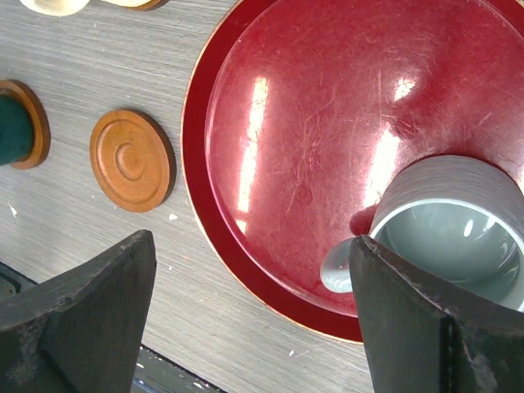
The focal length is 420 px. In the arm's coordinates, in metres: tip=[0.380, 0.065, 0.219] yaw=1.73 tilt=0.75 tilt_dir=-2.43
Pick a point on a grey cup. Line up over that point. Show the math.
Grey cup: at (459, 229)
Going straight down, the gripper lands at: (369, 153)
Error right in the picture ~ 0.070 m
Error up in the picture ~ -0.050 m
Picture right, in the arm's axes = (cos(yaw), sin(yaw)) = (cos(1.73), sin(1.73)) = (-0.159, 0.987)
Picture up, in the arm's axes = (-sin(yaw), cos(yaw)) = (-0.987, -0.159)
Move = error right * picture right + error up * picture up = 0.070 * (-0.159, 0.987) + (-0.050) * (-0.987, -0.159) = (0.038, 0.077) m
Goal = tip + move = (0.380, 0.065) + (0.038, 0.077) = (0.418, 0.142) m
Distance to move = sqrt(0.038**2 + 0.077**2) = 0.086 m
Lined up before the move (within 0.02 m)? 0.086 >= 0.02, so no
